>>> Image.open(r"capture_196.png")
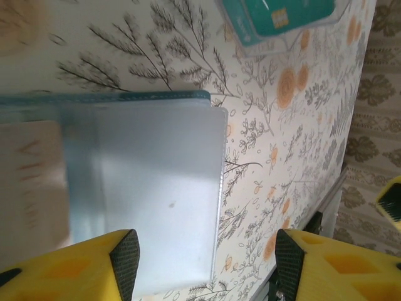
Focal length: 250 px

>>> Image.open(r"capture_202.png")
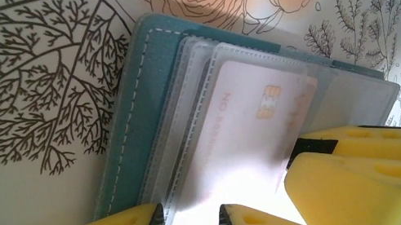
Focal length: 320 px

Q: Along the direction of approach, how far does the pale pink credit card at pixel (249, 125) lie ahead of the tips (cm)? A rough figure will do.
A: 2cm.
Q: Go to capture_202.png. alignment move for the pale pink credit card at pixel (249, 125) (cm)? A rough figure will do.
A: Right 2cm, up 2cm.
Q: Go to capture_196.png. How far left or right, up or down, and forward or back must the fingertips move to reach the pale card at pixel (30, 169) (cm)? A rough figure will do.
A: Left 6cm, up 3cm, forward 0cm.
